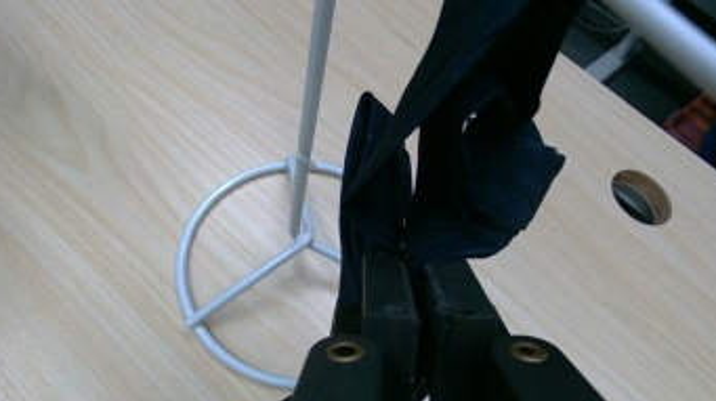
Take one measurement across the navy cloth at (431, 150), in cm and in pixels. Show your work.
True size ≈ 5.0 cm
Endpoints: (349, 142), (562, 165)
Size in the image = √((562 - 349)² + (165 - 142)²) = 214 px
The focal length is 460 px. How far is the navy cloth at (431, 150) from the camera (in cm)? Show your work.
Distance from the camera = focal length × true size / size in the image = 460 × 5.0 / 214 = 10.7 cm
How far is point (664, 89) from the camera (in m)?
1.457
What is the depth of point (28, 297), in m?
0.220
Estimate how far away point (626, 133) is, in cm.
36.8
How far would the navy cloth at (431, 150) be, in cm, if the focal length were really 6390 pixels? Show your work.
Distance from the camera = focal length × true size / size in the image = 6390 × 5.0 / 214 = 149.3 cm
